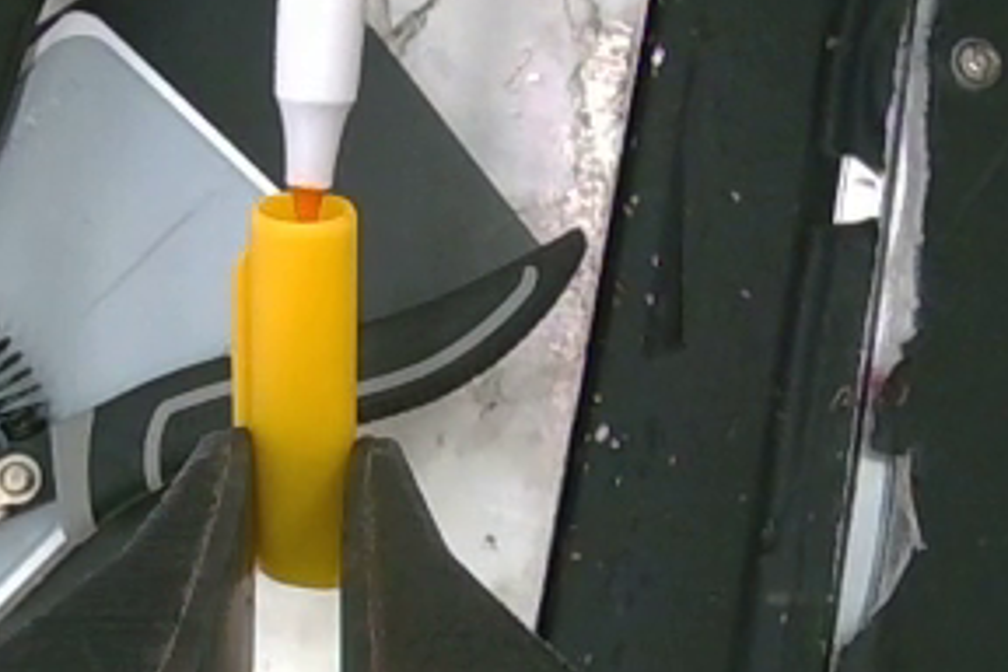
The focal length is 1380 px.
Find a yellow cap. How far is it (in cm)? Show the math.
Location: (299, 271)
Edge pixels: (297, 211), (297, 582)
Size in pixels = 582 − 211 = 371 px
Physical size ≈ 3.9 cm
Depth = focal length × physical size / size in pixels = 1380 × 3.9 / 371 = 14.5 cm
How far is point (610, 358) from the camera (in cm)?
30.2
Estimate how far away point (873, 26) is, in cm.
32.1
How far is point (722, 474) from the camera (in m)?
0.299
